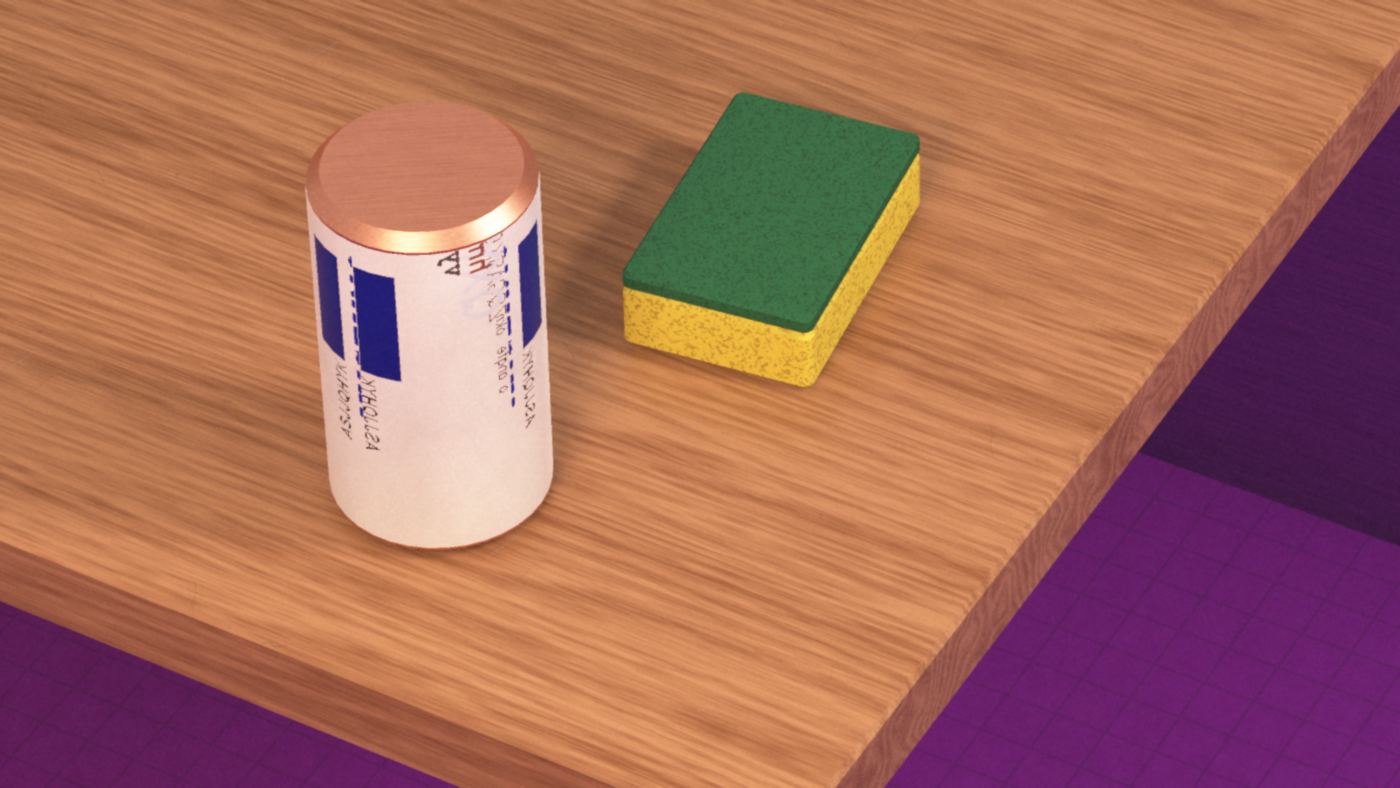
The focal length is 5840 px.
| range to the sponge at (772,239) (metres) | 1.8 |
| range to the can at (431,324) (metres) | 1.6 |
| range to the surface at (400,26) (metres) | 1.9 |
| range to the surface at (625,302) (metres) | 1.8 |
| range to the surface at (157,288) (metres) | 1.8 |
| range to the surface at (460,65) (metres) | 1.9 |
| measured depth of the surface at (754,244) (metres) | 1.8 |
